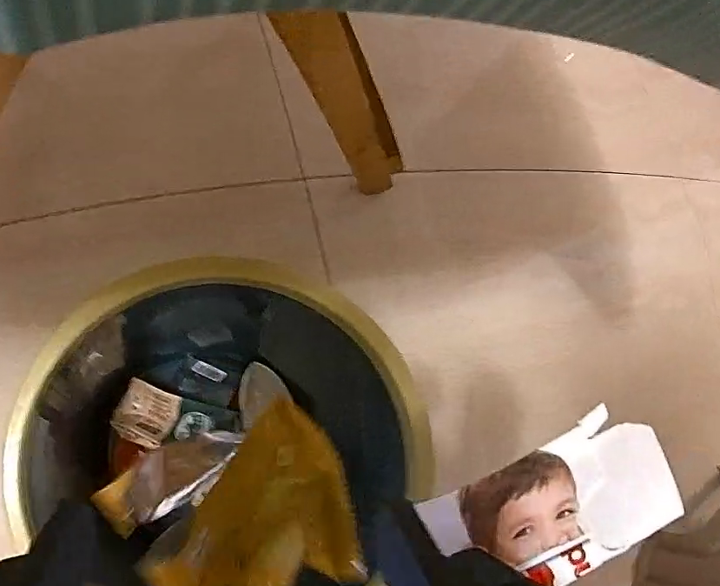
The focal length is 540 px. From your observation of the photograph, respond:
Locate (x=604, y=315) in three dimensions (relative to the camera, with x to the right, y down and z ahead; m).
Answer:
(0.332, 0.020, 0.672)

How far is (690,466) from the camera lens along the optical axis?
697 mm

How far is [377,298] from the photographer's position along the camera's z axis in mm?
548

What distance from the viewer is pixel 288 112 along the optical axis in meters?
0.57

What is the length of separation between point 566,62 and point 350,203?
518 mm

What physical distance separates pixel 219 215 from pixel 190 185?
0.138 ft

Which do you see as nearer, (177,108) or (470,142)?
(177,108)

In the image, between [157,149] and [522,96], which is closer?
[157,149]

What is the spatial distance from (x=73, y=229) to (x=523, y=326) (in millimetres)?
497

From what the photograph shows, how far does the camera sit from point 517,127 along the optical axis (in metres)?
0.69

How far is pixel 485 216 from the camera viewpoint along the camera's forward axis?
0.63 m

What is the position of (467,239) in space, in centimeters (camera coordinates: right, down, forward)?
(12.5, -6.2, 60.9)

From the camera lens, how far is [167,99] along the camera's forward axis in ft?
1.71

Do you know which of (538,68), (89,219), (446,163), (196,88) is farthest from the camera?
(538,68)

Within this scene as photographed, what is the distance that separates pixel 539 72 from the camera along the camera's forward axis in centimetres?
74.8

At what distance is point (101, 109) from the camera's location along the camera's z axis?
49.1 cm

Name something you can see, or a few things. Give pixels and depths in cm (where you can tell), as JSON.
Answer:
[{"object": "yellow snack bag", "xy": [253, 539]}, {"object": "round trash bin", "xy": [406, 396], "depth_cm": 32.2}]

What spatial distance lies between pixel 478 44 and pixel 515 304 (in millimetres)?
382
